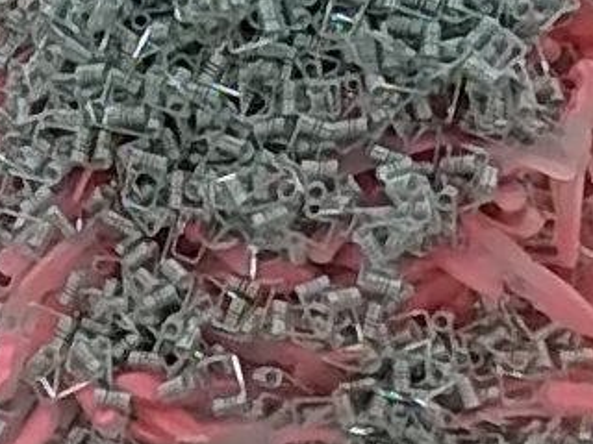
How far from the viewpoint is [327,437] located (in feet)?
1.293

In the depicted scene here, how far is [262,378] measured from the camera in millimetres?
398

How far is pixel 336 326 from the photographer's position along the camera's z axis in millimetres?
378

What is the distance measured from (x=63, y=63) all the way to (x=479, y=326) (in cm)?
19.2

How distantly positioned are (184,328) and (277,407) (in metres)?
0.047

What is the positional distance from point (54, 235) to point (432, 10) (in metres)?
0.167

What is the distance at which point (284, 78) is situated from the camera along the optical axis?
40.0 cm

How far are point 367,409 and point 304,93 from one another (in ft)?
0.399

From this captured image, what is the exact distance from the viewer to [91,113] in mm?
401

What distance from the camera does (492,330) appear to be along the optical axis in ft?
1.333

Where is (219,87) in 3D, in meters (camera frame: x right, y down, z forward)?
(-0.030, -0.052, 0.398)

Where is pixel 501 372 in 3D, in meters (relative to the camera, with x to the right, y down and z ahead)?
(0.077, 0.057, 0.398)

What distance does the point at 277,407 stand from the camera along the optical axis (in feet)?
1.301

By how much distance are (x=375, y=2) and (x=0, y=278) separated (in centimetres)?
18.1

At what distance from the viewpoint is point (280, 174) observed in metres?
0.383

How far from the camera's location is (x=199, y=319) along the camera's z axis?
1.305ft

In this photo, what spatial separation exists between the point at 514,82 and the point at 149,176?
0.143 metres

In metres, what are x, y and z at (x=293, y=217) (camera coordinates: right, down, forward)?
(-0.001, -0.002, 0.385)
